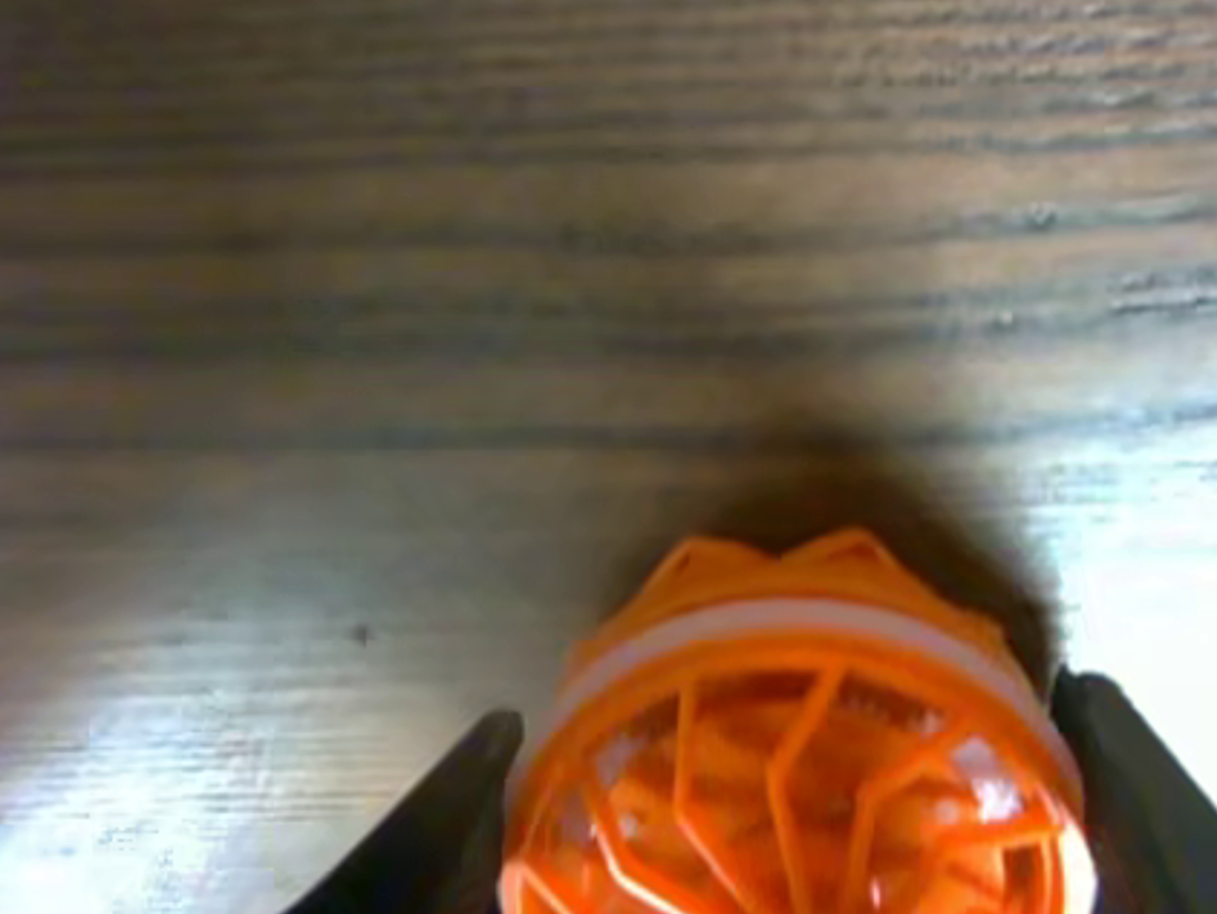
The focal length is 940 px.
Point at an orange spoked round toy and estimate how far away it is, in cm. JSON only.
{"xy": [797, 779], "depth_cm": 7.7}
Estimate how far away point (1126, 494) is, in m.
0.10
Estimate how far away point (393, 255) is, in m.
0.09
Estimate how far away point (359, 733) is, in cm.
11.0
